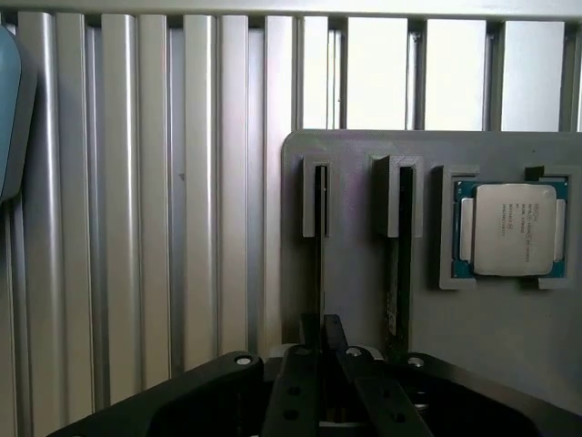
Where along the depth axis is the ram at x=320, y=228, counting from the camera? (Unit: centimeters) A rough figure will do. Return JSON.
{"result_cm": 15}
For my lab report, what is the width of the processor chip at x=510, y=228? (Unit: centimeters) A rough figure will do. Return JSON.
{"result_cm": 4}
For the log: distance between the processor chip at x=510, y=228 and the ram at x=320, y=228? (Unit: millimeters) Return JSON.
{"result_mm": 87}
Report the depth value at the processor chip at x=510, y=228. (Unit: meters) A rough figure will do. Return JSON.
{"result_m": 0.16}
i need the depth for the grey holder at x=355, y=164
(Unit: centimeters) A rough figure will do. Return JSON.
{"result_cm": 17}
